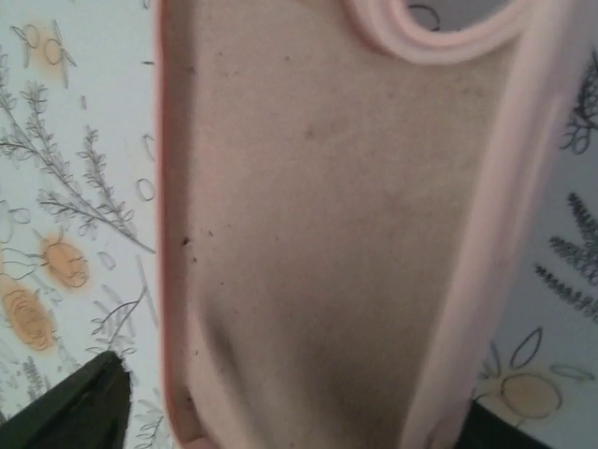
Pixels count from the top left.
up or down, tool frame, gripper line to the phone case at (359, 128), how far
Up by 0.055 metres
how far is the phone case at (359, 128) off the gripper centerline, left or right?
Right by 0.021 metres
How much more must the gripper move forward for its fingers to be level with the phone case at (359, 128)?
About 0.012 metres
